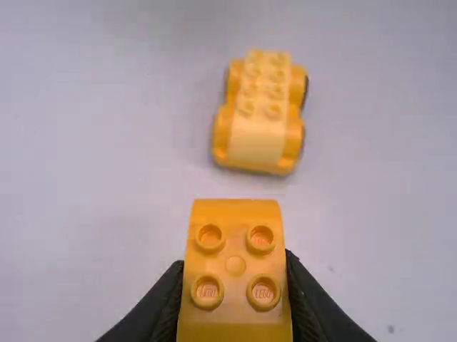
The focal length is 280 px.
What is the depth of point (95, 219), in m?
0.174
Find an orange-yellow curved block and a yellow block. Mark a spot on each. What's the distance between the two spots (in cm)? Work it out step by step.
Orange-yellow curved block: pixel (259, 125), depth ~ 16.5 cm
Yellow block: pixel (235, 297), depth ~ 8.3 cm
Offset across the image ~ 6.8 cm
Depth offset = 16.5 - 8.3 = 8.2 cm
Distance = sqrt(offset across the image**2 + depth offset**2) = sqrt(6.8**2 + 8.2**2) = 10.7 cm
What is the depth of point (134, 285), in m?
0.155
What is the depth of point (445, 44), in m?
0.270
